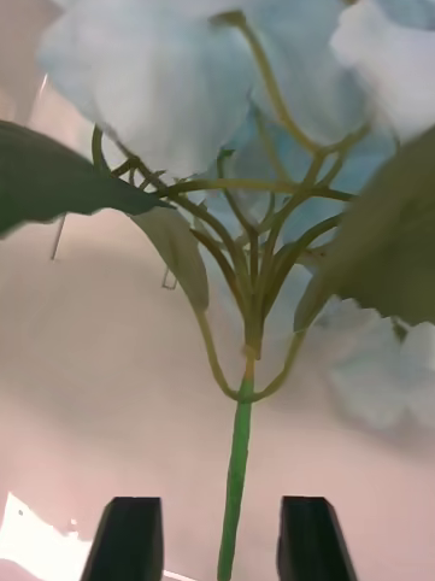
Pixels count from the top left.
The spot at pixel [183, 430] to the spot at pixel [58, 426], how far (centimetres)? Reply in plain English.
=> Straight-line distance, the spot at pixel [183, 430] to the spot at pixel [58, 426]: 5.0 centimetres.
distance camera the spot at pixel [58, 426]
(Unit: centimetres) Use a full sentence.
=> From the lens, the spot at pixel [58, 426] is about 19.0 centimetres away.
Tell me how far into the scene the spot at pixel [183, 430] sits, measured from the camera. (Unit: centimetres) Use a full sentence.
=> From where the picture was taken, the spot at pixel [183, 430] is about 18.6 centimetres away.
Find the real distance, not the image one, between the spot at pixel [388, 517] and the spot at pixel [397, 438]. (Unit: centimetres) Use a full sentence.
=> Taking depth into account, the spot at pixel [388, 517] and the spot at pixel [397, 438] are 3.0 centimetres apart.
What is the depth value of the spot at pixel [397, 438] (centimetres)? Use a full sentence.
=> Looking through the camera, the spot at pixel [397, 438] is about 17.9 centimetres away.
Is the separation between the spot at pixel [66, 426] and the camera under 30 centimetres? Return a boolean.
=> True
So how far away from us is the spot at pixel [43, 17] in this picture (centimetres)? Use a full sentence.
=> In this image, the depth of the spot at pixel [43, 17] is roughly 20.1 centimetres.
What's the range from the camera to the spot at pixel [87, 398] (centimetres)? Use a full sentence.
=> Along the camera's viewing axis, the spot at pixel [87, 398] is 19.0 centimetres out.
